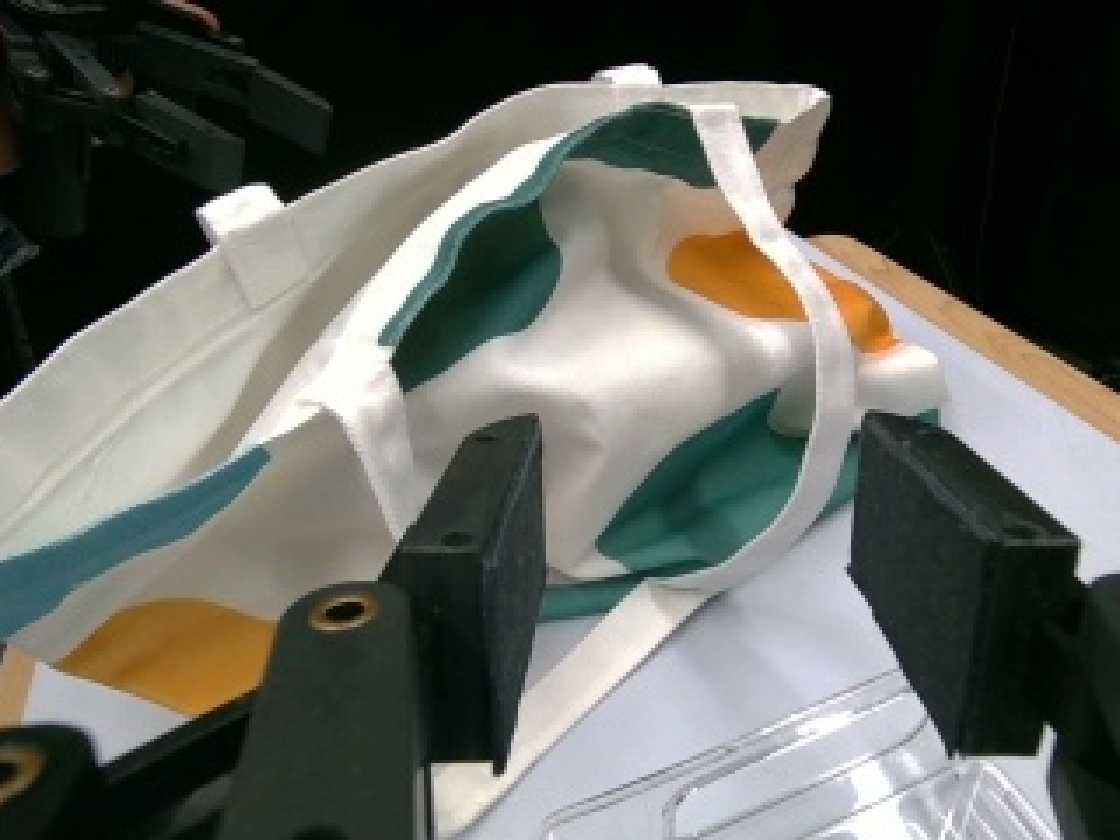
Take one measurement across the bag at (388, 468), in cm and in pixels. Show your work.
Actual size ≈ 38.1 cm
Edge pixels: (127, 691), (826, 98)
Apparent size = √((826 − 127)² + (691 − 98)²) = 917 px
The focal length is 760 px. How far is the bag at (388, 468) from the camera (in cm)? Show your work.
Distance from the camera = focal length × actual size ÷ apparent size = 760 × 38.1 ÷ 917 = 31.6 cm
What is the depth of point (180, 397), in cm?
26.6
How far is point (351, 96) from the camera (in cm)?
93.7
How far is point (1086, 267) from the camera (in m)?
1.477
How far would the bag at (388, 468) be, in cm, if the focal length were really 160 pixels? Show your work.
Distance from the camera = focal length × actual size ÷ apparent size = 160 × 38.1 ÷ 917 = 6.6 cm
